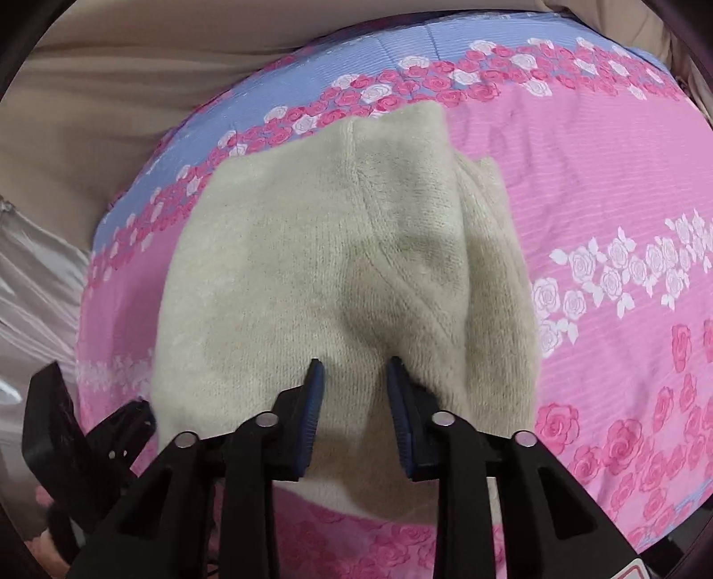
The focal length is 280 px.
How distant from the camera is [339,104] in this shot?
258 mm

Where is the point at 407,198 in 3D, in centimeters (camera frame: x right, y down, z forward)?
(2.4, -5.0, 12.9)

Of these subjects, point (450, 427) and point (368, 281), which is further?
point (368, 281)

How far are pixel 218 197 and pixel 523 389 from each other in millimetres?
244

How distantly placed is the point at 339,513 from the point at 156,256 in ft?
1.265

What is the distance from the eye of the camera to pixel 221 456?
0.065 metres

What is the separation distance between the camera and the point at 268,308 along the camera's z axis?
14.3cm

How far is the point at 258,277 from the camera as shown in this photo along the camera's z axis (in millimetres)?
153

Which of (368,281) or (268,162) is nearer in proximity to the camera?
(368,281)

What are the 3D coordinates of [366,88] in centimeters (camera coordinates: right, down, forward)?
(0.8, -24.5, 25.2)

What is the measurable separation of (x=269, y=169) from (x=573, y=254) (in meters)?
0.234

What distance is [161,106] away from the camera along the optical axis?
38.2 centimetres

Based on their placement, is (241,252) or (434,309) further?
(241,252)

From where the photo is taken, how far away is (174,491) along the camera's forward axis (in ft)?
0.144

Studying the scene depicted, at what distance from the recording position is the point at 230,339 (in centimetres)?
14.1

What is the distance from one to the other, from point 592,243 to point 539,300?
64 mm

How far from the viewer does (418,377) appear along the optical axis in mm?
101

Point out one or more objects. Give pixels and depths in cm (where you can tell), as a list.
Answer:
- blue strip (512, 31)
- cream fuzzy knitted garment (339, 276): 13.4 cm
